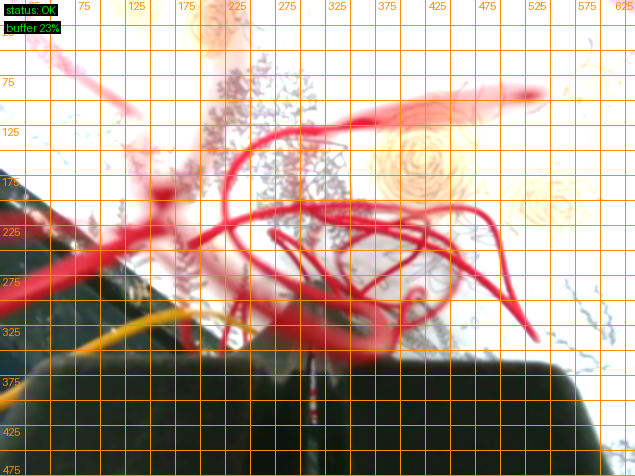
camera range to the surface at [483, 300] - 5.2 in
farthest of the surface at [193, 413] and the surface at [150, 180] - the surface at [150, 180]
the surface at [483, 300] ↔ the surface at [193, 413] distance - 4.8 in
